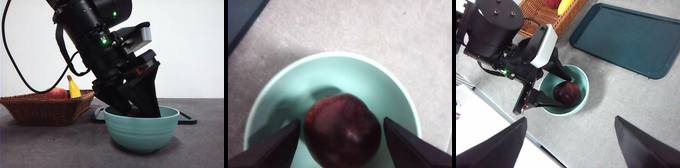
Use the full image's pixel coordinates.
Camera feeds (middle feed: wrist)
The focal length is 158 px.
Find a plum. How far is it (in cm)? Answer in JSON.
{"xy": [342, 130], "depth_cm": 10.4}
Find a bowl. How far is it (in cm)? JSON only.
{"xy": [332, 75], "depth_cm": 15.2}
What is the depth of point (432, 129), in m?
0.182
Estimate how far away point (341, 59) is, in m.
0.126
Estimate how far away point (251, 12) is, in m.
0.169
